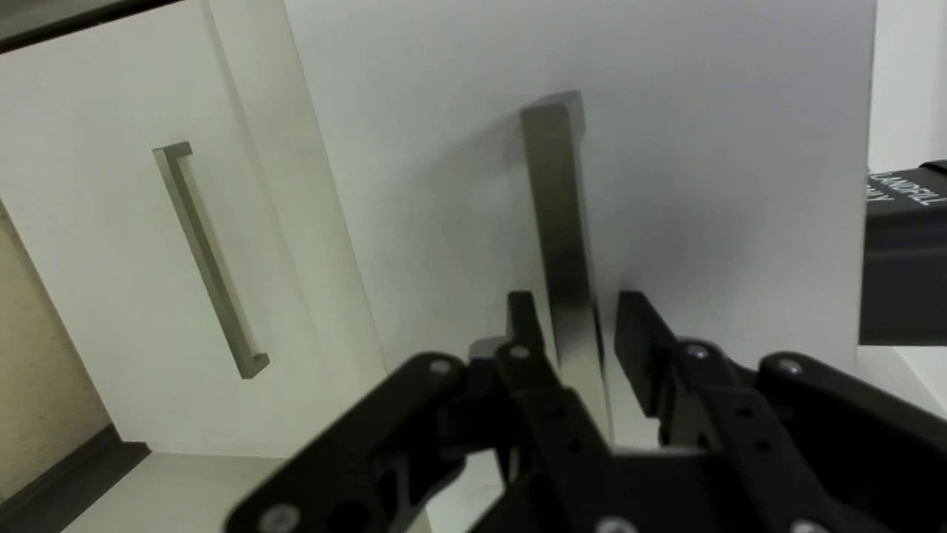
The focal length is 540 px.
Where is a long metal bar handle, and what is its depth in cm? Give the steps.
Position in the image: (251, 361)
Opposite edges: (170, 145), (257, 373)
Apparent span = sqrt((257 - 170)^2 + (373 - 145)^2) = 244 px
Real span ≈ 23.9 cm
Distance = focal length * real span / apparent span = 540 * 23.9 / 244 = 52.9 cm
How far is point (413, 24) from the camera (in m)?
0.16
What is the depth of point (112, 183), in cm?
56.0
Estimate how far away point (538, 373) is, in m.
0.12
